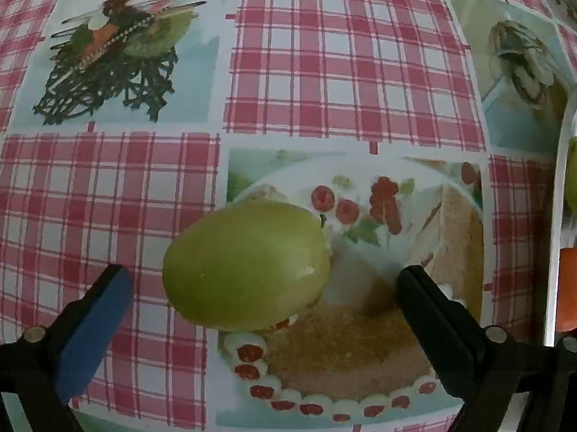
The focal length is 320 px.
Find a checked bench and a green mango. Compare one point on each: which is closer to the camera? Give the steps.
Checked bench: at (346, 41), depth ≈ 13.7 cm
Green mango: at (246, 267), depth ≈ 8.0 cm
Depths: 8.0 < 13.7
Closer: green mango
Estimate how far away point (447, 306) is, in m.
0.075
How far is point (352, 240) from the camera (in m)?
0.117
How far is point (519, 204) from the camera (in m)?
0.118
